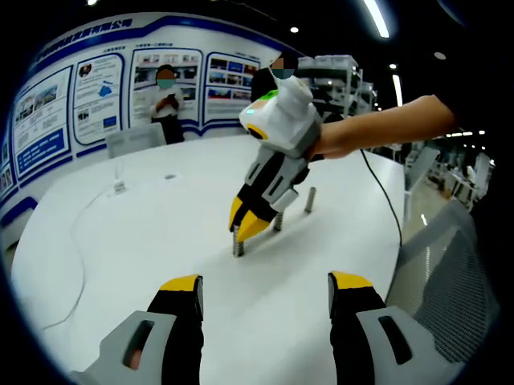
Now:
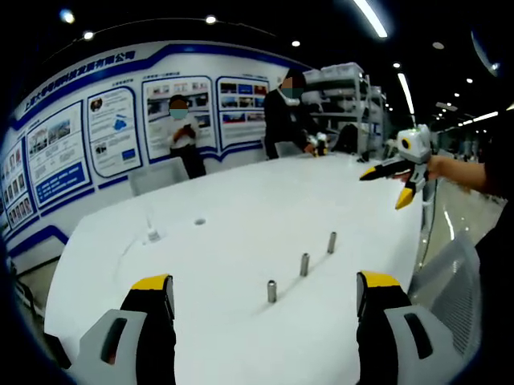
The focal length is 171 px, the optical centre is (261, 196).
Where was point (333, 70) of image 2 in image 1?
[327, 60]
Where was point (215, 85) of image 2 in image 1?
[206, 60]
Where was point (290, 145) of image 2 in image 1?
hidden
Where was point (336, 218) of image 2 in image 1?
[315, 185]
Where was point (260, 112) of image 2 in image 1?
[247, 91]
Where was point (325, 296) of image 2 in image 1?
[302, 256]
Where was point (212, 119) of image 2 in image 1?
[197, 92]
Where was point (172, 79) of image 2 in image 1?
[163, 50]
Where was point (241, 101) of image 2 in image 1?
[229, 78]
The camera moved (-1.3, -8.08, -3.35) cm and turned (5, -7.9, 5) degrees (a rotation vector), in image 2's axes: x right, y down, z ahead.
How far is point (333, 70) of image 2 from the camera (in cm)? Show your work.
Match in image 1: (327, 60)
Lens distortion: too large to triangulate
Depth ≈ 178.9 cm
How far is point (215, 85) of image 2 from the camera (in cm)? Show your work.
Match in image 1: (206, 60)
Lens distortion: too large to triangulate
Depth ≈ 190.6 cm
